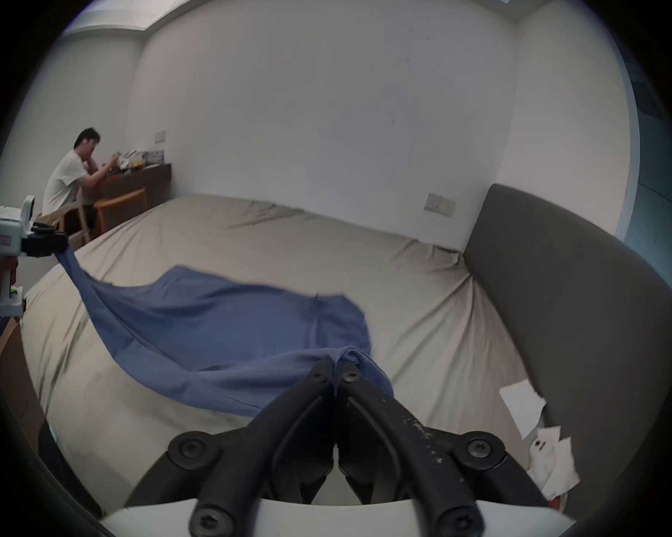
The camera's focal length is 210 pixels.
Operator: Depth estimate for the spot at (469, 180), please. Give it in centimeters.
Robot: 94.6 cm
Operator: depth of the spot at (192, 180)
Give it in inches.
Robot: 49.1 in
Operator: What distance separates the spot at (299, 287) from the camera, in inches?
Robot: 23.9 in
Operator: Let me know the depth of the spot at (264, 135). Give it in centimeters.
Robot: 103.5 cm
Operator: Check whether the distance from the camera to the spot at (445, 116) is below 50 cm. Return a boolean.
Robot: false
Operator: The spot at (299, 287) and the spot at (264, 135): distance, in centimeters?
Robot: 101.2 cm
